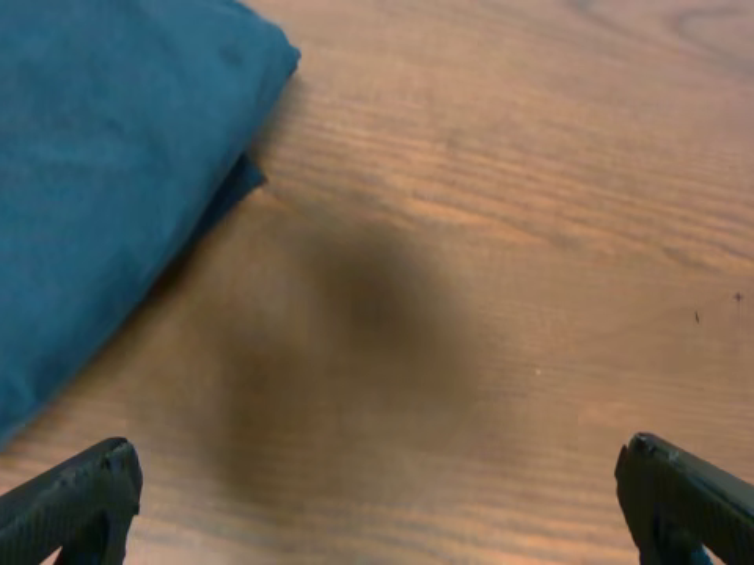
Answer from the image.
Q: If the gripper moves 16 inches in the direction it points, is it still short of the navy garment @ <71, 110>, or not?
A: No.
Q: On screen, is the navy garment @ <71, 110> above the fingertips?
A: Yes.
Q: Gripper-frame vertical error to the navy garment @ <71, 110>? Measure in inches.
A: 1.7 inches up.
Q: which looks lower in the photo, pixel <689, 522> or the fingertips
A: Pixel <689, 522>.
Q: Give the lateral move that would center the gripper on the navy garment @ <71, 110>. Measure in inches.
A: 5.3 inches to the left.
